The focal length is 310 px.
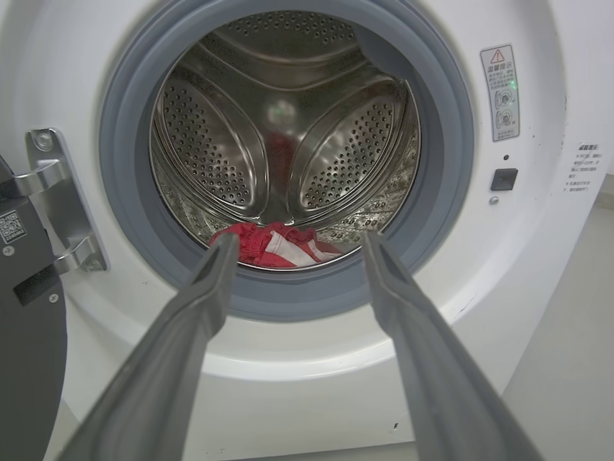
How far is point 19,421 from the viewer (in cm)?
24.3

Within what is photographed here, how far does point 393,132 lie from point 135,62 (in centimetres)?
54.7

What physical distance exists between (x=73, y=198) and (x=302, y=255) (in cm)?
29.6

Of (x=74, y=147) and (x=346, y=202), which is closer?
(x=74, y=147)

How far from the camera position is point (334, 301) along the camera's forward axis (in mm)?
367

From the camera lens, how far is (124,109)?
247mm

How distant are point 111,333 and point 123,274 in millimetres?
69

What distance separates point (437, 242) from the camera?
33.8 centimetres

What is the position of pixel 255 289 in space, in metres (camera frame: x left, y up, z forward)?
(0.062, -0.071, 0.385)

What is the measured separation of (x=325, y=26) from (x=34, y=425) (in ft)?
2.140

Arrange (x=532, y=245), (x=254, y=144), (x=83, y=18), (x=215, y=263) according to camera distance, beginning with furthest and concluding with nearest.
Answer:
(x=254, y=144)
(x=532, y=245)
(x=83, y=18)
(x=215, y=263)

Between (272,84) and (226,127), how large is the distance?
0.125 metres

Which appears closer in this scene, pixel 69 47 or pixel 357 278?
pixel 69 47

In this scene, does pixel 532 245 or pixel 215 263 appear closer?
pixel 215 263

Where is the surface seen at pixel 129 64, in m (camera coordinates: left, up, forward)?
(0.134, 0.126, 0.232)

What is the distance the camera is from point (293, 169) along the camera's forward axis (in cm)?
68.9

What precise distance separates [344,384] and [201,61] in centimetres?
58.2

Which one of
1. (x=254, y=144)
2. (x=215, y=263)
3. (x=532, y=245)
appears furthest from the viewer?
(x=254, y=144)

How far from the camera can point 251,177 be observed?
692mm

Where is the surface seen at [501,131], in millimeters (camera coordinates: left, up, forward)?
(-177, 90, 283)

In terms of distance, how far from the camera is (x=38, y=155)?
0.255 meters

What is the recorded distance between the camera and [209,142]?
0.645 metres

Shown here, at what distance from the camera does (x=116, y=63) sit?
0.233 m
